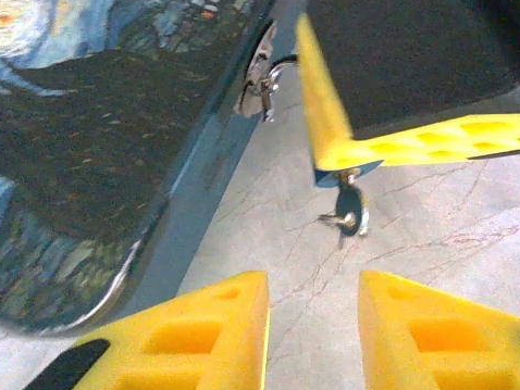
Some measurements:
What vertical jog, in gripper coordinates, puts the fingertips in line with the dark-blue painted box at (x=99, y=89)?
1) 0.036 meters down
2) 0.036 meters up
2
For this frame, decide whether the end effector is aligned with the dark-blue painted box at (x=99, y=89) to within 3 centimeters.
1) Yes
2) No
2
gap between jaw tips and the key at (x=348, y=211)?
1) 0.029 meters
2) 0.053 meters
1
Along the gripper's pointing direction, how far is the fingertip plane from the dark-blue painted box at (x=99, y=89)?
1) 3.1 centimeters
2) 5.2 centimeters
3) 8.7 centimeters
1
